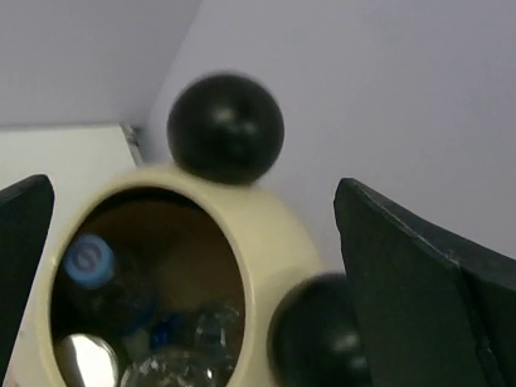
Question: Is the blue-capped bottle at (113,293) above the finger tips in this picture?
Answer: no

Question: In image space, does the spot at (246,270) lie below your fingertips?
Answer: yes

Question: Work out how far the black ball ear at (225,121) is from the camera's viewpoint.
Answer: approximately 11.4 in

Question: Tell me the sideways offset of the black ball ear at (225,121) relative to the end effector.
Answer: right: 0.6 in

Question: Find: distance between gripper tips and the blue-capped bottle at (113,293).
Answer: approximately 9.1 in

